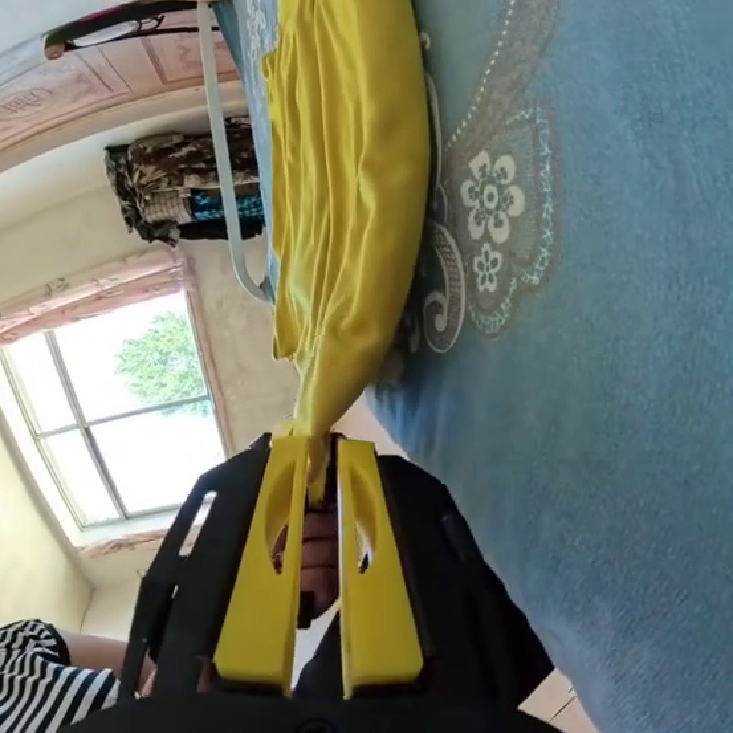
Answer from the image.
3D distance between the surface at [618, 332] and the surface at [73, 357]:
431 cm
depth of the surface at [64, 468]:
344 cm
the surface at [90, 473] / the surface at [17, 403] distance:
126 cm
